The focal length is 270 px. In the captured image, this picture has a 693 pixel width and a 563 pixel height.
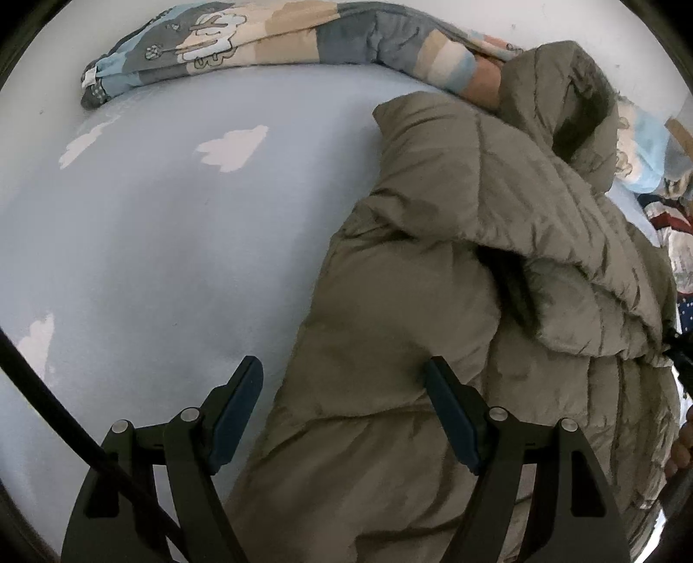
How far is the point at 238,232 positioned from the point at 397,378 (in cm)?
14.8

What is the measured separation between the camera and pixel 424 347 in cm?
11.7

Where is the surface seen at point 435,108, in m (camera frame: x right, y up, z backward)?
(0.060, 0.122, -0.140)

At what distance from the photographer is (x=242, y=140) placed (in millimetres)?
232

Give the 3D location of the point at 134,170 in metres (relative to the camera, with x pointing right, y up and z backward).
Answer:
(-0.239, 0.135, -0.208)

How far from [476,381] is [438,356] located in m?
0.034

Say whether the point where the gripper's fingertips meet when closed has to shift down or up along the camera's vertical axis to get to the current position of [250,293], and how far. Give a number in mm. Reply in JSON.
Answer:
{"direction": "up", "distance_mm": 32}

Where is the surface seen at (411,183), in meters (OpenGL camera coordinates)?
(0.035, 0.055, -0.128)

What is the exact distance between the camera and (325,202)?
0.199m

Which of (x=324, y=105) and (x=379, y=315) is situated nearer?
(x=379, y=315)

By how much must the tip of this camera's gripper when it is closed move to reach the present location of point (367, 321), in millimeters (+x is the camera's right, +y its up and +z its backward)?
(11, 20, 8)

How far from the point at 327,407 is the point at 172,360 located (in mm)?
106

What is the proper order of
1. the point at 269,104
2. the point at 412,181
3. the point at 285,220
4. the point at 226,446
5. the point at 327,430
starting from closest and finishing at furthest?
1. the point at 226,446
2. the point at 327,430
3. the point at 412,181
4. the point at 285,220
5. the point at 269,104

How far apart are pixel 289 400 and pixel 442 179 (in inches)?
5.16

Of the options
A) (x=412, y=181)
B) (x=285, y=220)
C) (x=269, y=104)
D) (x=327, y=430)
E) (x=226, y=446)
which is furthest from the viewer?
(x=269, y=104)

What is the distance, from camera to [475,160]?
0.400 ft

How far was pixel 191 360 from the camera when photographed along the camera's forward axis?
5.53 inches

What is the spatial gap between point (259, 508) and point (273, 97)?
16.08 inches

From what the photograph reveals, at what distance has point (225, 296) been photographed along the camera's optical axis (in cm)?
16.0

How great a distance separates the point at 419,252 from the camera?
0.432 ft

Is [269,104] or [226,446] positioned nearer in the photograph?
[226,446]

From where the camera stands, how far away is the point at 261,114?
10.14 inches

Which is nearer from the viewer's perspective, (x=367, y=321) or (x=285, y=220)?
(x=367, y=321)

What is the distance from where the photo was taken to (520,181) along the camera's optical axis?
0.114 meters

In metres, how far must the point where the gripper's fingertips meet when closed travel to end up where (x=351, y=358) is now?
0.013

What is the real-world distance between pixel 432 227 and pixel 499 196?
0.042 metres

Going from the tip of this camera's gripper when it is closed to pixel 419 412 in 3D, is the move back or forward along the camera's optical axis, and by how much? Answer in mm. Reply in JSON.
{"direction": "back", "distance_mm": 19}
